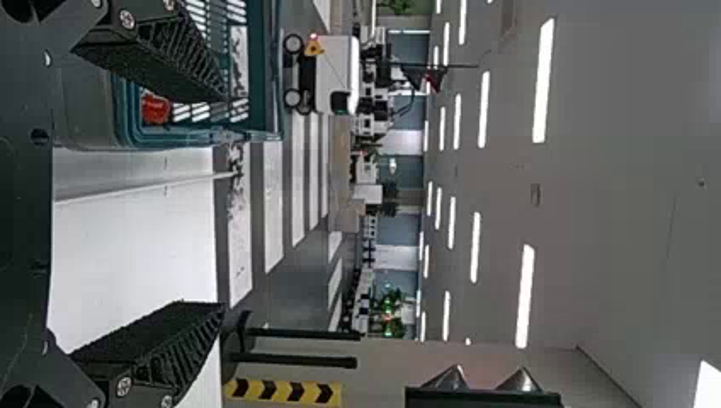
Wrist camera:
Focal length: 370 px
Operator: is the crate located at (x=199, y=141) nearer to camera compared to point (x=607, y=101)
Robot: yes
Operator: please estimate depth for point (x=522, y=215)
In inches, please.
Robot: The camera is 173.9 in from point (x=522, y=215).
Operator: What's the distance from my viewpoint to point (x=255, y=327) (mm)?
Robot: Looks like 3048 mm.
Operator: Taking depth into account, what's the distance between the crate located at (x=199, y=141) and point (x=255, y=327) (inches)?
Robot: ~120.7 in
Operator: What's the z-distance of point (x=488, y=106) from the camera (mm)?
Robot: Estimated at 6050 mm.
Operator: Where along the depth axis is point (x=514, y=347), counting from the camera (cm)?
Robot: That's 302.6 cm.
